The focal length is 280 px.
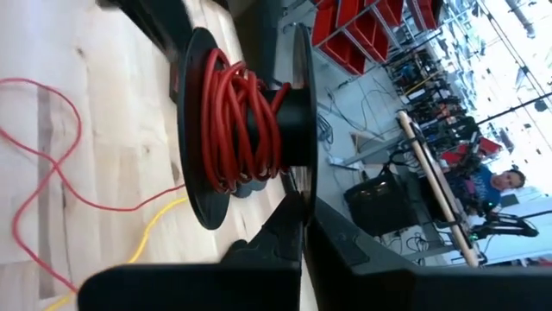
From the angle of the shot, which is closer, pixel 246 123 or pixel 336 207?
pixel 246 123

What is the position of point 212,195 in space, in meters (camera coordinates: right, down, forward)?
(-0.025, 0.015, 0.107)

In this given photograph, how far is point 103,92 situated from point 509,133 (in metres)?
4.80

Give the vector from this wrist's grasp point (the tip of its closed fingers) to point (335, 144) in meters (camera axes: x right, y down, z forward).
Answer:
(0.597, -0.146, 2.837)

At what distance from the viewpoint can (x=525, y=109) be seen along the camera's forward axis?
365.6 centimetres

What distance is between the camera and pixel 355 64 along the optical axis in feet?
11.75

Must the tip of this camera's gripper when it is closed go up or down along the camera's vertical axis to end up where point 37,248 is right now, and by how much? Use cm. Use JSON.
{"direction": "down", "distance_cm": 5.4}

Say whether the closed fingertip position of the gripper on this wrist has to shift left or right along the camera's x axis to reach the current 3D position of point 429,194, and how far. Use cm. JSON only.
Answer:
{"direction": "right", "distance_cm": 126.4}

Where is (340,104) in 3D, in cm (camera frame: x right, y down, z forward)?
(82.4, -67.9, 366.4)

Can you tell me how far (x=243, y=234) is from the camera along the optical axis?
0.40 metres

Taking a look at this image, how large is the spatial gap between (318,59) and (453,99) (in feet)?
8.35

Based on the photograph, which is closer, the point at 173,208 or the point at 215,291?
the point at 215,291

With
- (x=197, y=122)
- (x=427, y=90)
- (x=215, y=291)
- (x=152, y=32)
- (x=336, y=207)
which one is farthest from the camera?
(x=427, y=90)

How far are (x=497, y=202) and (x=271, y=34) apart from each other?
3.42 metres

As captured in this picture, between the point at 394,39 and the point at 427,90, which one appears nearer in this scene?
the point at 394,39

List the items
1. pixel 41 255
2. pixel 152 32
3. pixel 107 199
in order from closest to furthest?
pixel 152 32 < pixel 41 255 < pixel 107 199

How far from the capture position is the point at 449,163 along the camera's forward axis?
290.5 centimetres

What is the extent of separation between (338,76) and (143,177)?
13.297 ft

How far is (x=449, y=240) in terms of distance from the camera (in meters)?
2.23

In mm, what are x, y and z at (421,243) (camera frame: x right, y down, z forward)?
(1259, 755, 2427)

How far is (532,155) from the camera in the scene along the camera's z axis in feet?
11.80

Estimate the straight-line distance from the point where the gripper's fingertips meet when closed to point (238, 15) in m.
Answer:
0.11

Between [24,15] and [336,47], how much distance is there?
10.686 ft

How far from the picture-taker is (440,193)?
1992 mm

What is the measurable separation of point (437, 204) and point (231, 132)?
2566mm

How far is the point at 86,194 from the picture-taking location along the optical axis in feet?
0.86

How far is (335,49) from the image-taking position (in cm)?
318.4
